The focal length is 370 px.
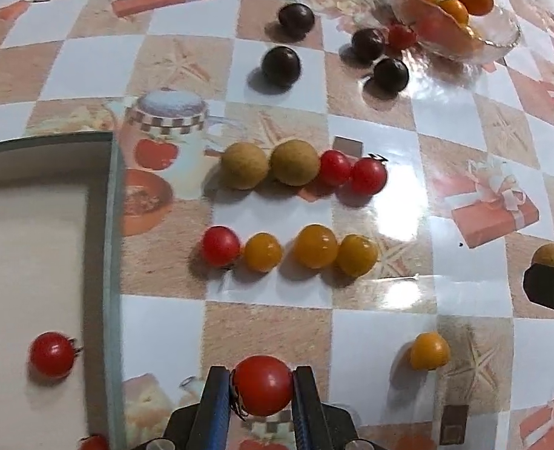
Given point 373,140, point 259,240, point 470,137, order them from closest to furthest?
point 259,240, point 373,140, point 470,137

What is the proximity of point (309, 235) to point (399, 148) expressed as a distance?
0.338ft

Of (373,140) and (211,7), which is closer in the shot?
(373,140)

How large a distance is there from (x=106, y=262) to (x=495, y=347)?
23.1cm

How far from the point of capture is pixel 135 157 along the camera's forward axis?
0.21m

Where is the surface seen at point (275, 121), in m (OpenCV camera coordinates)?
(-0.001, -0.066, 0.232)

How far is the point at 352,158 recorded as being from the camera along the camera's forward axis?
0.758 feet

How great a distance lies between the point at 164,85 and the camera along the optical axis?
0.753 feet

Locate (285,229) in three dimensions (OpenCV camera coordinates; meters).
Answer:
(0.005, 0.003, 0.207)

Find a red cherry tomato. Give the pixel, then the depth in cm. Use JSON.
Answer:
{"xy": [263, 384], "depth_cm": 10.7}

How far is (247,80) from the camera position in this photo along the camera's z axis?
24.1 cm

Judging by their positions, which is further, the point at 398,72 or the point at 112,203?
the point at 398,72

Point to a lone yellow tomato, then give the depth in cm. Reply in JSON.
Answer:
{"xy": [428, 350], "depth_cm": 17.7}

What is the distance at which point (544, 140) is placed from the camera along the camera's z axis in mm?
284

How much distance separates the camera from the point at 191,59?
0.791 feet

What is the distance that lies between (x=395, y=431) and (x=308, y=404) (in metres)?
0.12

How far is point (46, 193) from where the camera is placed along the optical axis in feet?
0.62

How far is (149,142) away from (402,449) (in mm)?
232

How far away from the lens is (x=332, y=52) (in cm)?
26.5
